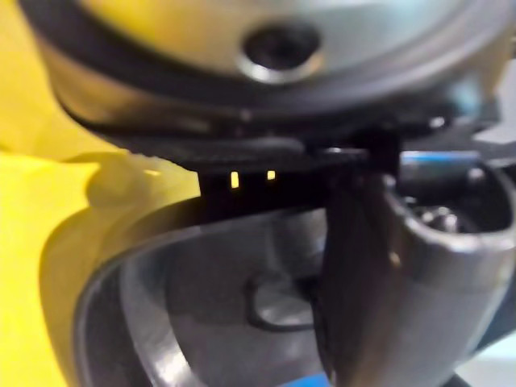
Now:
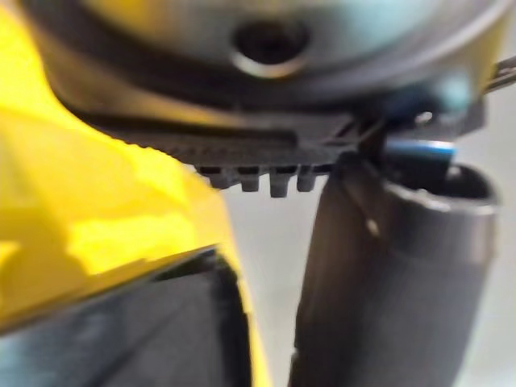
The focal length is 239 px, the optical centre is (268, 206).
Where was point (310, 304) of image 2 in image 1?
on the gripper
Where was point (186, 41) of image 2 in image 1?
moved
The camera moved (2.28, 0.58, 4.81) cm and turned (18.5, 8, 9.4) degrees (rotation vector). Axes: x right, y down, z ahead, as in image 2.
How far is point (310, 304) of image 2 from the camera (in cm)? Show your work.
Match in image 1: it moves with the camera, so can't triangulate
Depth ≈ 7.2 cm
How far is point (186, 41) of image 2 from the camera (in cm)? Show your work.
Match in image 1: it moved, so can't triangulate
Depth ≈ 4.4 cm
